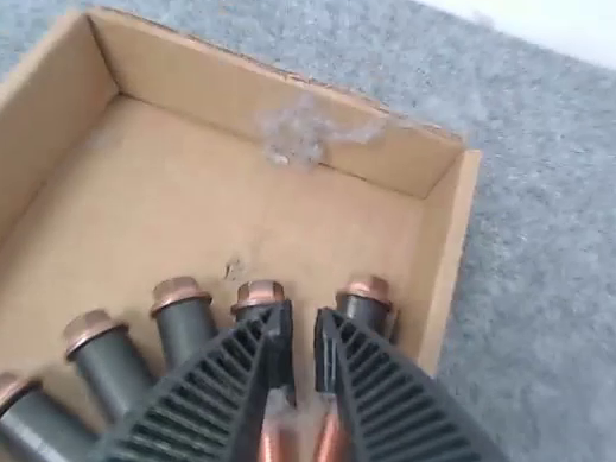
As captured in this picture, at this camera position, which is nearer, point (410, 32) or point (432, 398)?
point (432, 398)

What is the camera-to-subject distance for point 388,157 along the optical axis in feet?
0.662

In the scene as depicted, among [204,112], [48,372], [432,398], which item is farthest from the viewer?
[204,112]

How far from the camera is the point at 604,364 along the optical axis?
195 millimetres

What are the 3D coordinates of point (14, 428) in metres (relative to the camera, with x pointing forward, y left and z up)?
(0.156, 0.081, -0.055)

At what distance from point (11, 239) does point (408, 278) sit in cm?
14.4

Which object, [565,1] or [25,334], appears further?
[565,1]

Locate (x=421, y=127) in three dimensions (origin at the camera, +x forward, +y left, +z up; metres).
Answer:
(0.184, -0.040, 0.036)

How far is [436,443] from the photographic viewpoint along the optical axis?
8.4 cm

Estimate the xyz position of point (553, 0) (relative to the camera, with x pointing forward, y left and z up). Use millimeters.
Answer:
(258, -122, 114)

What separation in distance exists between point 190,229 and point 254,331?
92 mm

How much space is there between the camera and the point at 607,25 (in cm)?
25.9

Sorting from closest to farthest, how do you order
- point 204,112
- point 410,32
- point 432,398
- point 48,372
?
1. point 432,398
2. point 48,372
3. point 204,112
4. point 410,32

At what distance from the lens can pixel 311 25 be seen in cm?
26.5

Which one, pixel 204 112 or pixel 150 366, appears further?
pixel 204 112

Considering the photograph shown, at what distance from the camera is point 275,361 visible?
0.379 feet

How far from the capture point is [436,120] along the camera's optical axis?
0.243 m

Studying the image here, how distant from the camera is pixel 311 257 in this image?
204 mm

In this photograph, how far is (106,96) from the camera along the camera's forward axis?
224 millimetres

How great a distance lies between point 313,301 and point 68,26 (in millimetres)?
130

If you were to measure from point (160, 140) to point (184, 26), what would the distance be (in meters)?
0.069

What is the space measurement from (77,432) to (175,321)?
0.040 metres

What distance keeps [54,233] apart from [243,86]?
0.087 metres
